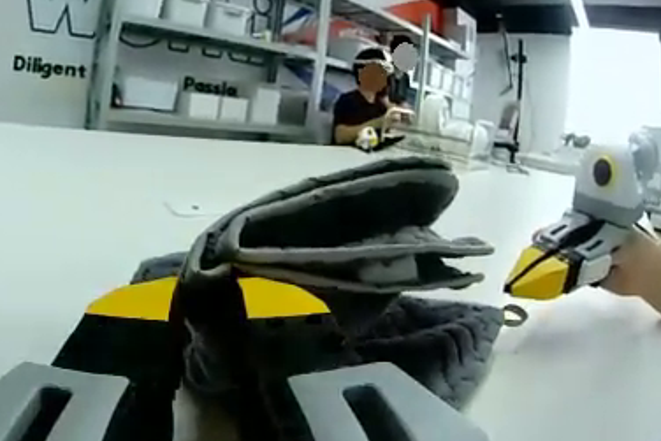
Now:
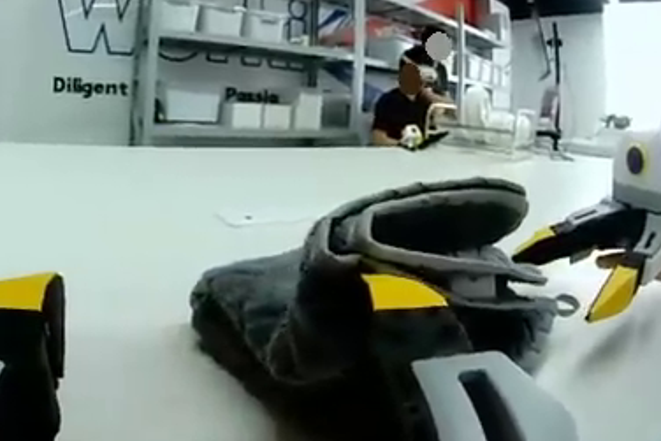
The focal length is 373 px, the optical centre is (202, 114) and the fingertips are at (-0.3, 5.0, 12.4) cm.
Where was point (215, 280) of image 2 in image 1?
[150, 270]
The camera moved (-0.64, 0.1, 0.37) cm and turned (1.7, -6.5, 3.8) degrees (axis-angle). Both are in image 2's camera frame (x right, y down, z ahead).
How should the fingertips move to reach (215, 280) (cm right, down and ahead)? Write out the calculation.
Same point in image 1: (150, 270)
Lens distortion: small
With the camera's turn undone = (150, 270) rotated by (-1.7, 6.5, -3.8) degrees = (203, 284)
Disparity in x = 203 - 215 = -12 px
Pixels from centre = 203 - 202 = 1 px
Depth = (focal length * move right - pixels from centre * move ahead) / disparity = (373 * (-0.64) - 1 * 0.37) / (-12) = (-238.72 - 0.37) / (-12) = -239.09 / (-12) = 19.9 cm
Right of the camera ≈ 0.7 cm
Down from the camera ≈ 9.5 cm
Offset = (right, down, depth) - fingertips = (0.7, 9.5, 19.9) - (-0.3, 5.0, 12.4) = (1.0, 4.5, 7.5) cm
Between the fingers? no
